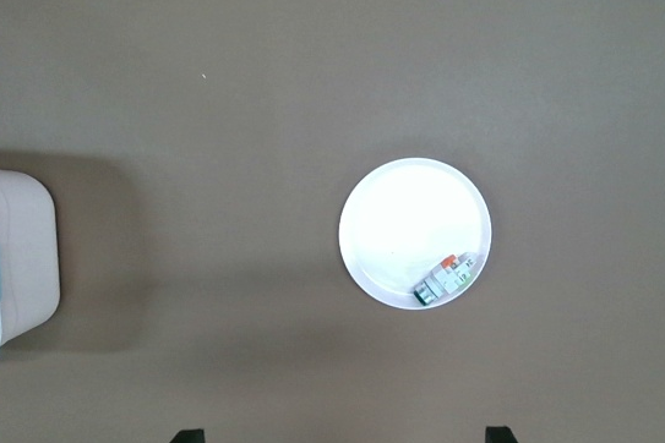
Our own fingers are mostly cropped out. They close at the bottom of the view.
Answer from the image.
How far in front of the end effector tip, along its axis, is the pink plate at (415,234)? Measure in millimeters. 436 millimeters
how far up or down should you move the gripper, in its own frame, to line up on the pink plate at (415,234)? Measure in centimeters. 4.6 centimeters up
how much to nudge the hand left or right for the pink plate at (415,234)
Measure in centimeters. 6.2 centimeters right
